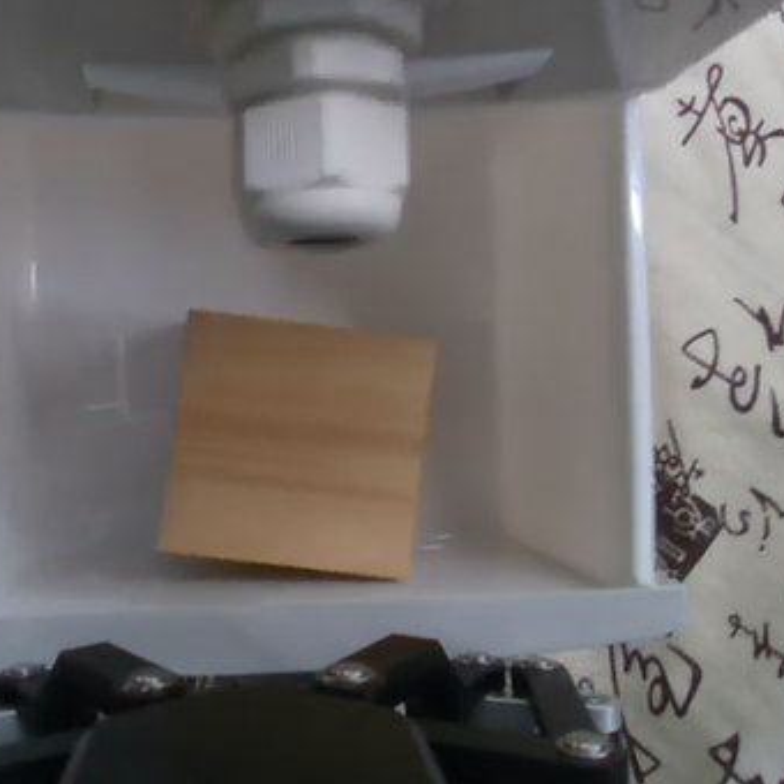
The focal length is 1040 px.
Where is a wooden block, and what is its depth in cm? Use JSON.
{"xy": [303, 395], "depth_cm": 23.5}
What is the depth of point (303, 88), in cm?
14.9
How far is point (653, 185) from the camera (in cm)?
32.5
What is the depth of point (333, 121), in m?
0.149
